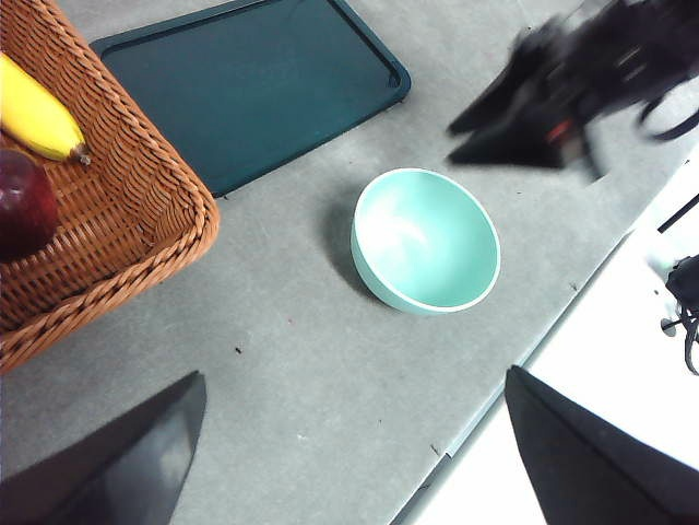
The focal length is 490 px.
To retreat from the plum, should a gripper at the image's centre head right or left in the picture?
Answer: Right.
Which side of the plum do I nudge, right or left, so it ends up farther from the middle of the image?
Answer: Right.
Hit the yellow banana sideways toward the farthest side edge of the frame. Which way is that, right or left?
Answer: Right.
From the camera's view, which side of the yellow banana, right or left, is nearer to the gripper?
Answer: Right.
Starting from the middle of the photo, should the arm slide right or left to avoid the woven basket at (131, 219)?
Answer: Right.
